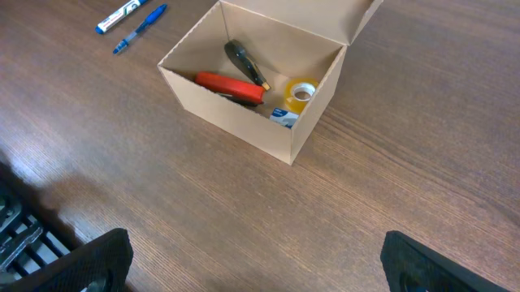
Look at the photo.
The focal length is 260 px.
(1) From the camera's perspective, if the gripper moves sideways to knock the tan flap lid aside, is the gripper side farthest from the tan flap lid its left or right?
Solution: Left
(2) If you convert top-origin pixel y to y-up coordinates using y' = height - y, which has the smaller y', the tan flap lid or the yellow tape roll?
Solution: The yellow tape roll
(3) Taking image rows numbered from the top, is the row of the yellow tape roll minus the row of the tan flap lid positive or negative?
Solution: Positive
